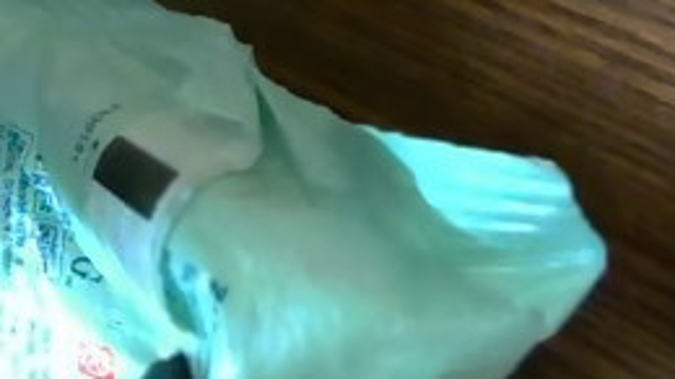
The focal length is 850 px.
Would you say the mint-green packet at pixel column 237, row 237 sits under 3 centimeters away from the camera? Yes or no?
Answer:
no
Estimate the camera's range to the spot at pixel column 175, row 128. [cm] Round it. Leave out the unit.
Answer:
8
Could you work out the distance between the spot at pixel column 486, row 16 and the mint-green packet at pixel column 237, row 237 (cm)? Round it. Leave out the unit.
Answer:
3
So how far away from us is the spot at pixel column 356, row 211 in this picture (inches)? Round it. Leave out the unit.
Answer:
3
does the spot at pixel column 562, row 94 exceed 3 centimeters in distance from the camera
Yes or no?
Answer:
yes
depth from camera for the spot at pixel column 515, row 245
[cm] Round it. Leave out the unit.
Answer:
7
